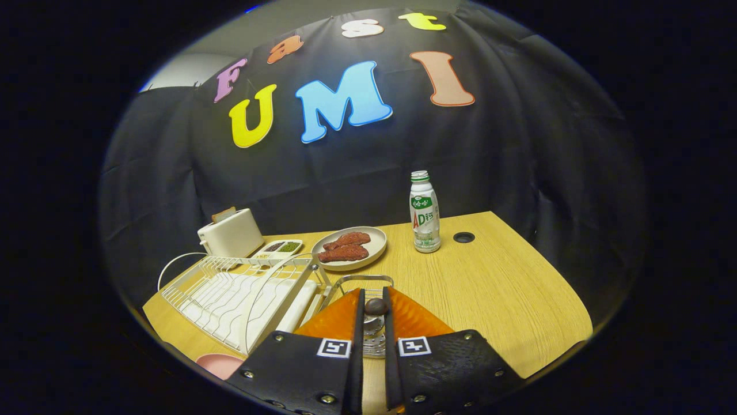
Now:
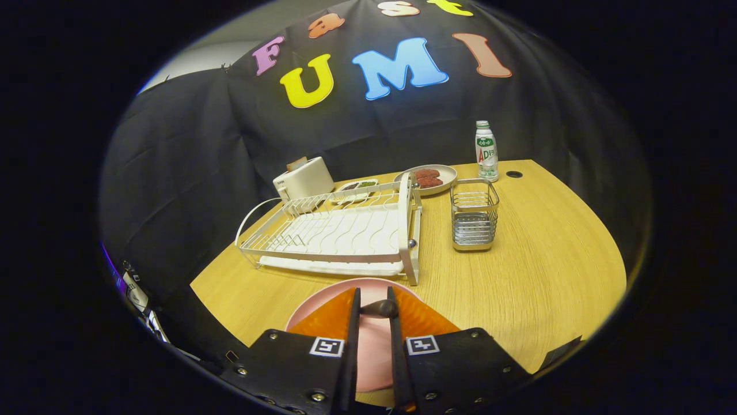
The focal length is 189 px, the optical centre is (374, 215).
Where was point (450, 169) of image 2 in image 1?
[381, 234]
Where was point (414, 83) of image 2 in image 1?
[353, 122]
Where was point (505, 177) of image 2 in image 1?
[451, 243]
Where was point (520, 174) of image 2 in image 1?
[472, 236]
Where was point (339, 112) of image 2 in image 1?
[274, 155]
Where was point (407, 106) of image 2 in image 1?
[344, 151]
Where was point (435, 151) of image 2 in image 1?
[372, 207]
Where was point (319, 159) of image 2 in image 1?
[246, 211]
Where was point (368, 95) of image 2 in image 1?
[304, 137]
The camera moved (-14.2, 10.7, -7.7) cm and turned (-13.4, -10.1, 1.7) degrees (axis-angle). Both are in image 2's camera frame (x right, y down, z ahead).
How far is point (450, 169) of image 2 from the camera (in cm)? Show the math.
In image 1: (381, 234)
Lens distortion: too large to triangulate
Depth ≈ 56.7 cm
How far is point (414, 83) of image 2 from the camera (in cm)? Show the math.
In image 1: (353, 122)
Lens distortion: too large to triangulate
Depth ≈ 52.8 cm
